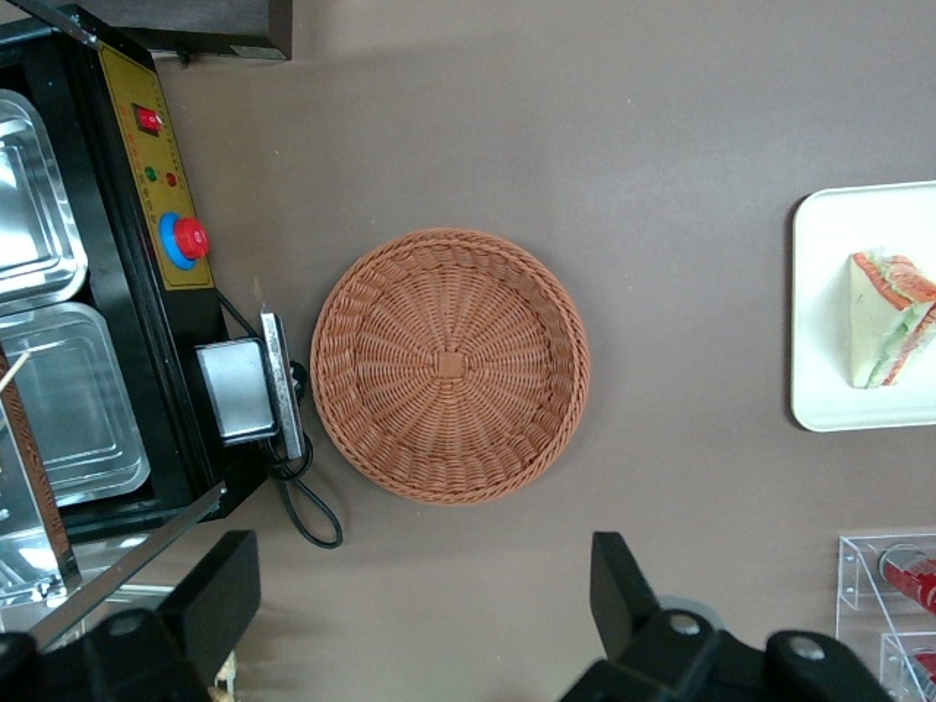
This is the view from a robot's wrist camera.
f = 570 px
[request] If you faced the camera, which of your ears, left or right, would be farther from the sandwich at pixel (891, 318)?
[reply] right
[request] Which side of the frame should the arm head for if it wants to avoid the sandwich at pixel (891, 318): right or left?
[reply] left
